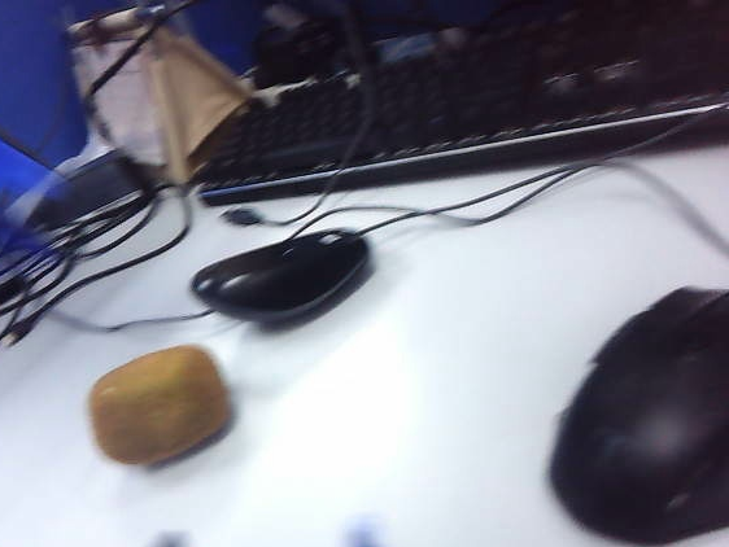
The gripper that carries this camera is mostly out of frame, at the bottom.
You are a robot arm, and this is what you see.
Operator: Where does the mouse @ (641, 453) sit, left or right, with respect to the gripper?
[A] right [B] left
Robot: [A]
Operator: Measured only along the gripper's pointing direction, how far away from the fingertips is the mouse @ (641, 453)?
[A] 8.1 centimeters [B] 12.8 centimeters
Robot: [A]
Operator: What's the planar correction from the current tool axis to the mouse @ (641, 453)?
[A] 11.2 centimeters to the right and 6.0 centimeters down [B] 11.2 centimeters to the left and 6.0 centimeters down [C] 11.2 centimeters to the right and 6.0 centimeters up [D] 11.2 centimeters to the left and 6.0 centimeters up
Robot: [A]
